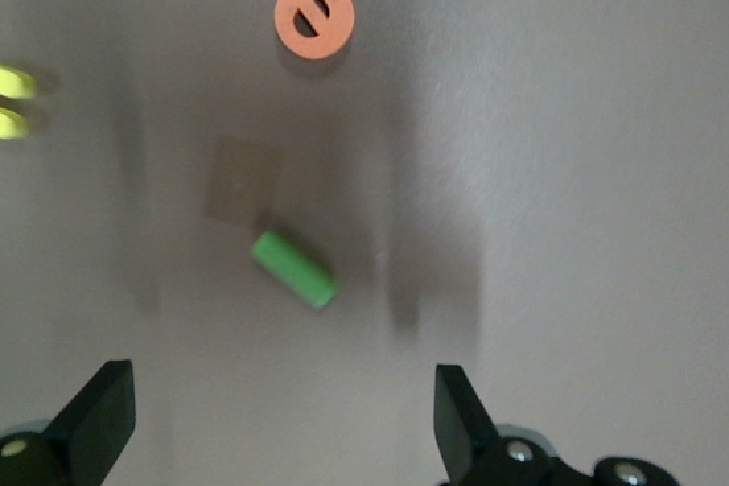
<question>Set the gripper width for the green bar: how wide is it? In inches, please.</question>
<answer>Roughly 0.4 inches.</answer>
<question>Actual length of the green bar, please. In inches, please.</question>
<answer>Roughly 1.3 inches.</answer>
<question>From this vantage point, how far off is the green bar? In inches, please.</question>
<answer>Roughly 7.0 inches.</answer>
